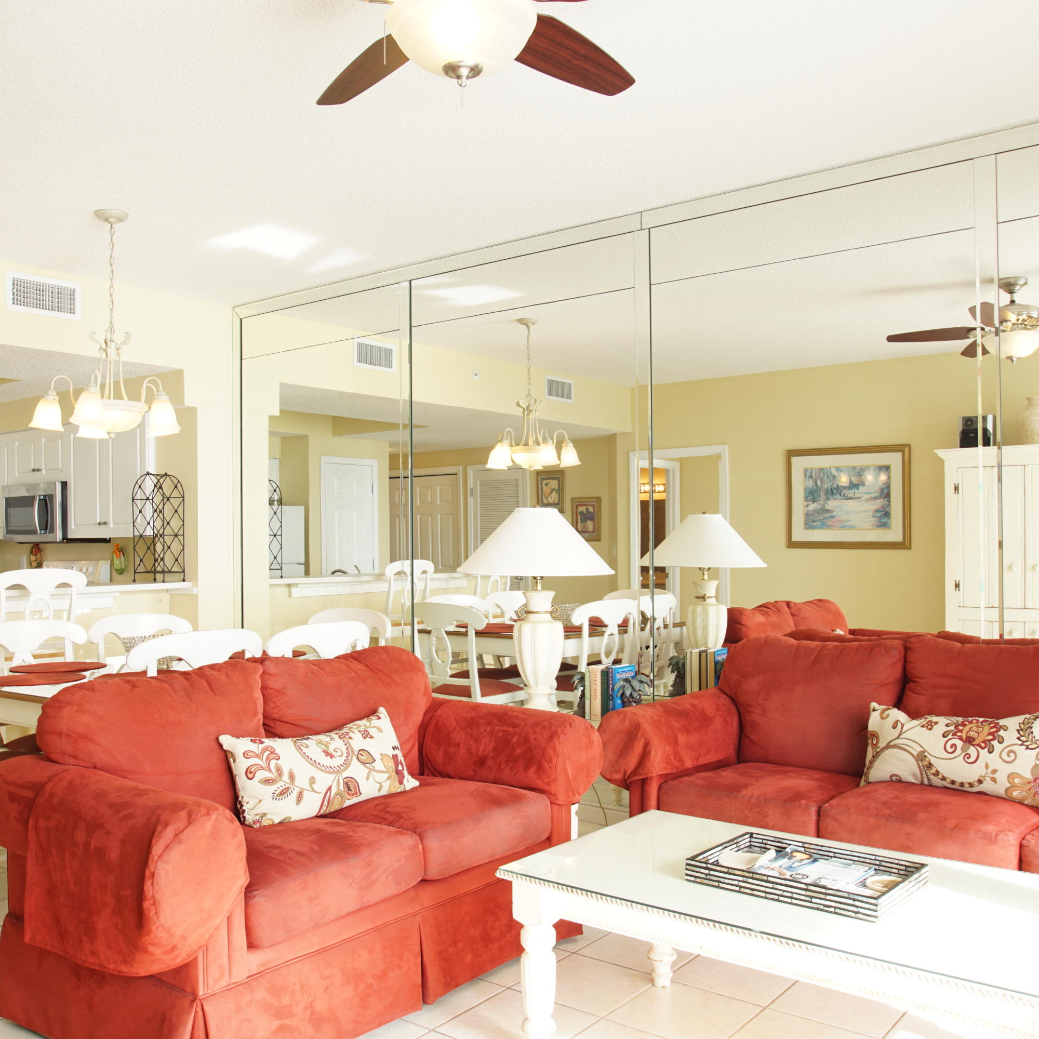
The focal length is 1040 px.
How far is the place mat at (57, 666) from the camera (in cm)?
448.5
